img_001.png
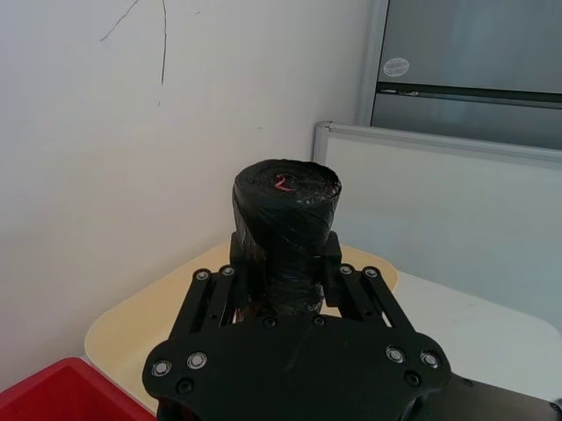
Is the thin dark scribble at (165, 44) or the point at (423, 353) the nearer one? The point at (423, 353).
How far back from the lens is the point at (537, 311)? About 26.1 in.
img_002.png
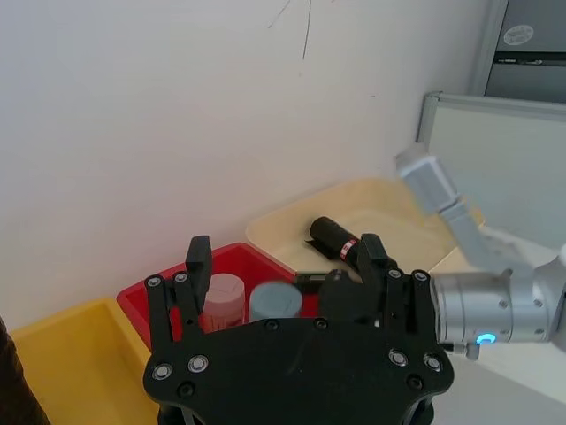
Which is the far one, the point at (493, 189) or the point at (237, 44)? The point at (493, 189).
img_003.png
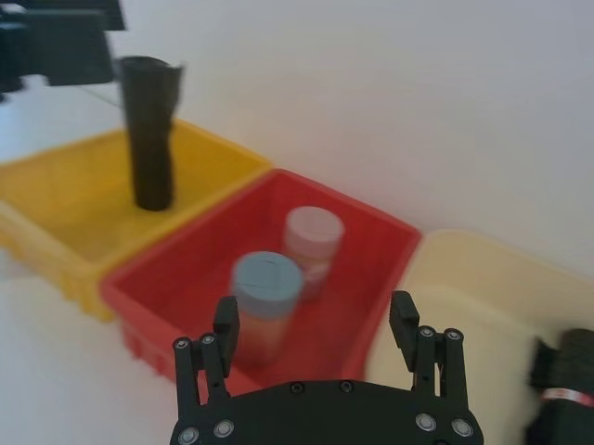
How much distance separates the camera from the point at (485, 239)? About 15.4 in.
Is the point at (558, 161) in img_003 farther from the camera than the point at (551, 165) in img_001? No.
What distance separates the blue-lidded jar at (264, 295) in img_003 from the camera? About 10.5 in.
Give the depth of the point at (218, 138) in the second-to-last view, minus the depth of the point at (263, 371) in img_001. 15.8 in.
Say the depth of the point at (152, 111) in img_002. About 16.6 in.
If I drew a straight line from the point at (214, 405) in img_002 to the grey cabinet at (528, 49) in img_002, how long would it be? About 44.6 in.
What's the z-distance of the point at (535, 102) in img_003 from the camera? About 12.8 in.
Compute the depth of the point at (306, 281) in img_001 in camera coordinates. About 6.5 in.
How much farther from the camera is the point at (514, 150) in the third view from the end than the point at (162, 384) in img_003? 11.9 in.
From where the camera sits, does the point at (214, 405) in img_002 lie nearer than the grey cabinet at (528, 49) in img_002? Yes.
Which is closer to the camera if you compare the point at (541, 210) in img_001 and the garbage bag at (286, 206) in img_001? The garbage bag at (286, 206) in img_001.
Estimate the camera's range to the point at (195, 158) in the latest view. About 20.0 in.
